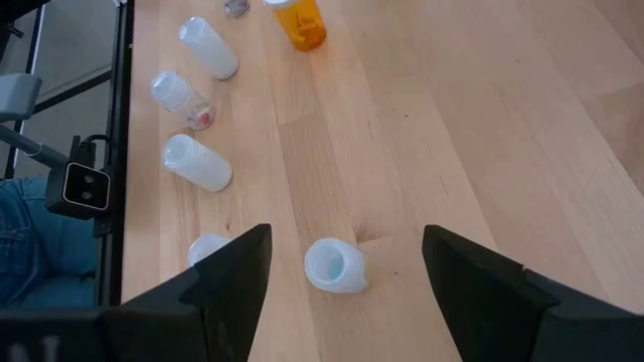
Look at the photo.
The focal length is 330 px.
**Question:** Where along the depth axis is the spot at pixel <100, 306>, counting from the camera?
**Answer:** I'd estimate 31.2 cm.

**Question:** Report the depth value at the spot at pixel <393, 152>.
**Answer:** Somewhere near 27.2 cm.

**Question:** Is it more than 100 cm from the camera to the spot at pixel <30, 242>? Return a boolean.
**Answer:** False

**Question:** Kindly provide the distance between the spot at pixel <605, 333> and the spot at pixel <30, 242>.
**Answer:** Best guess: 67.9 cm.

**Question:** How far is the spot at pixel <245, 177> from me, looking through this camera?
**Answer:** Maybe 31.1 cm.

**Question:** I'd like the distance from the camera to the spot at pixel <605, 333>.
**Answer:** Around 4.8 cm.

